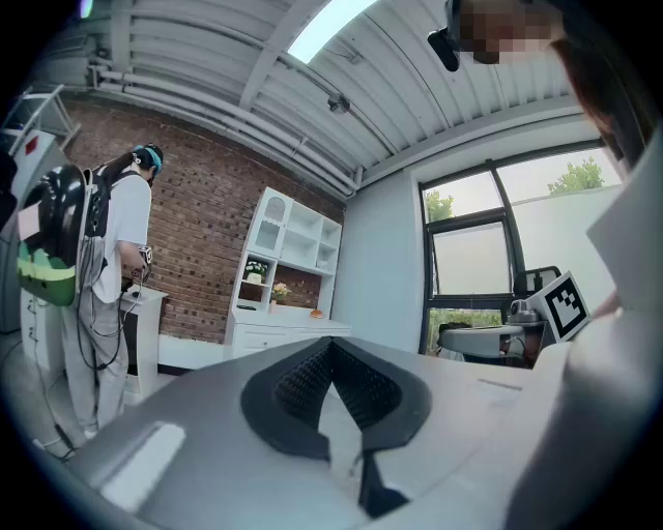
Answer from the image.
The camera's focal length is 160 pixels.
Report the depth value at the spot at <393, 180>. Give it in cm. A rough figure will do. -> roughly 199 centimetres
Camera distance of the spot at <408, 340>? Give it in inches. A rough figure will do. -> roughly 51 inches
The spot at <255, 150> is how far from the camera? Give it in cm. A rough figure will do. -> roughly 161 centimetres
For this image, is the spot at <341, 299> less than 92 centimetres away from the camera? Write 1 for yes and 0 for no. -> 0
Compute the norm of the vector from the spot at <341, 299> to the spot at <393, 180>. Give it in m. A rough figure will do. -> roughly 1.82 metres
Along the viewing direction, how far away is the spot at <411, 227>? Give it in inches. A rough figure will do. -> roughly 63 inches
